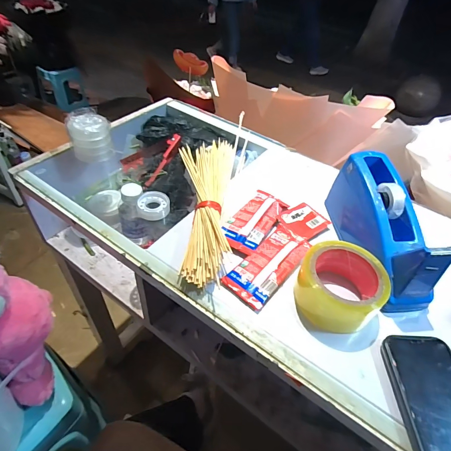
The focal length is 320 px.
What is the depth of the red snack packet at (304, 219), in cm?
49.9
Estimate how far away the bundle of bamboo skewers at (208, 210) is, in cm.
50.9
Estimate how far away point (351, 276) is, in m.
0.366
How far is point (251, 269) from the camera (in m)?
0.426
